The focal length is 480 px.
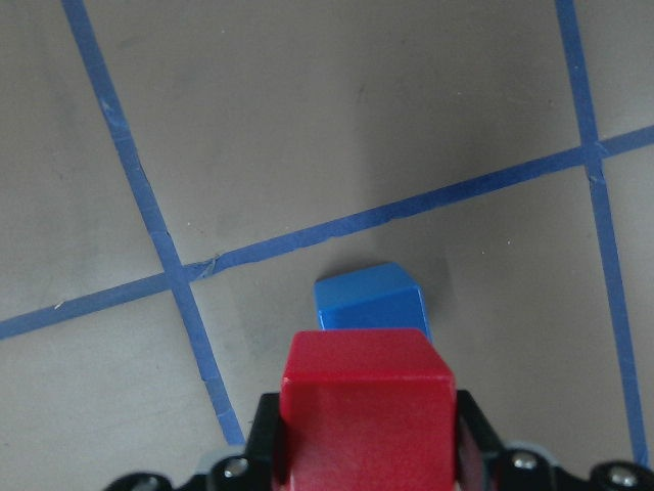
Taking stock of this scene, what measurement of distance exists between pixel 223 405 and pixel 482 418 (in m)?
0.179

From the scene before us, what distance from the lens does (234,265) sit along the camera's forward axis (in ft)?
0.845

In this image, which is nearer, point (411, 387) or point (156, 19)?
point (411, 387)

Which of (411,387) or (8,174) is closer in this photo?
(411,387)

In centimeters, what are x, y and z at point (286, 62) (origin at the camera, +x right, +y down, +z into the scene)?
(-2.1, -9.2, 24.0)

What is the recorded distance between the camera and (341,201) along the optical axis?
0.255 m

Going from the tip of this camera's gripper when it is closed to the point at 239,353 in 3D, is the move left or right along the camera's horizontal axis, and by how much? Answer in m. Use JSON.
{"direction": "left", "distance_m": 0.062}

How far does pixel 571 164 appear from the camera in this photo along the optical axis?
259 mm

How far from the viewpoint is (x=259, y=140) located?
0.807 feet

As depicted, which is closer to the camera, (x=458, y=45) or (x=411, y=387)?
(x=411, y=387)

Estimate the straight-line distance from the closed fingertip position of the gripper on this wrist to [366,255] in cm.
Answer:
11.4

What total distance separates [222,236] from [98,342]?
91 millimetres

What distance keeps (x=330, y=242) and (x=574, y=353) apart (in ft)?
0.527

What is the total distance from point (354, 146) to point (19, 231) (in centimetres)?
18.0

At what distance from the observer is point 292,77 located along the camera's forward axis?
24.1cm

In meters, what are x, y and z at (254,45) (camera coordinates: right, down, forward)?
(-0.037, -0.100, 0.237)

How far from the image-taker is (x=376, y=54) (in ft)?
0.793

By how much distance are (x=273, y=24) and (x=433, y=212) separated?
0.417 ft

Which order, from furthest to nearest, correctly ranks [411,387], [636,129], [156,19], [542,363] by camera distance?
[542,363] > [636,129] > [156,19] > [411,387]

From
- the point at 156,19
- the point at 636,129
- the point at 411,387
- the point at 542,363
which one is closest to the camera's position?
the point at 411,387

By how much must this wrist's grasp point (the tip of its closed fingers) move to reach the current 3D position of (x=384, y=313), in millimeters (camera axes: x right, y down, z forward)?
(13, -27, 55)

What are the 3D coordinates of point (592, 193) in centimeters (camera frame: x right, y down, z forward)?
(14.6, -2.9, 26.3)

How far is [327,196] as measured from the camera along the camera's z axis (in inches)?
9.99

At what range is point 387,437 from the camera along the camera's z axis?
0.439 feet

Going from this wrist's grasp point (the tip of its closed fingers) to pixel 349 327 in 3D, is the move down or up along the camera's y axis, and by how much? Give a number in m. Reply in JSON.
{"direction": "up", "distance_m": 0.020}

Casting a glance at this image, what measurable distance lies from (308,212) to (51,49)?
149 mm

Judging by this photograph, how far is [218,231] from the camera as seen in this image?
253 mm
